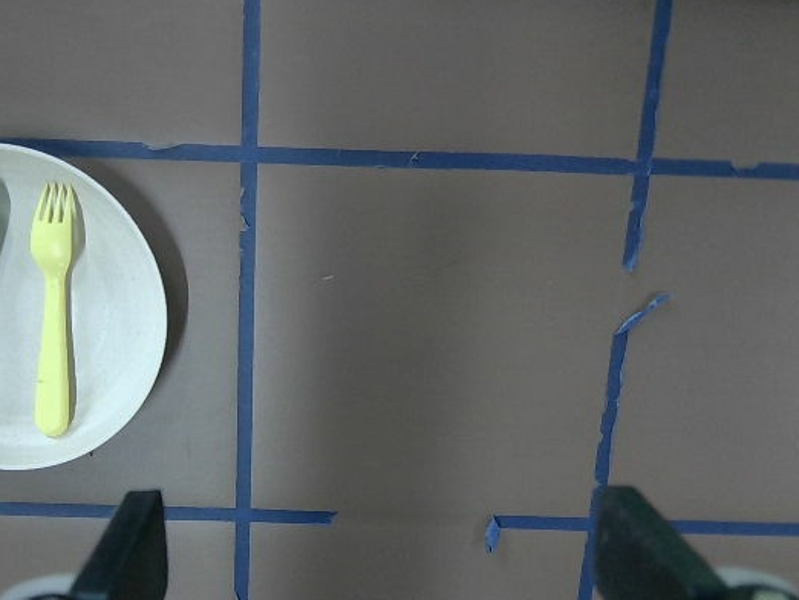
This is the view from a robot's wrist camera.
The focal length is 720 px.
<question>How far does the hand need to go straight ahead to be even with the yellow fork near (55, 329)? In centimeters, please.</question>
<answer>27.9 cm</answer>
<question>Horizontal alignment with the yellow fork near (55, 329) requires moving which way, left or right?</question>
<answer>left</answer>
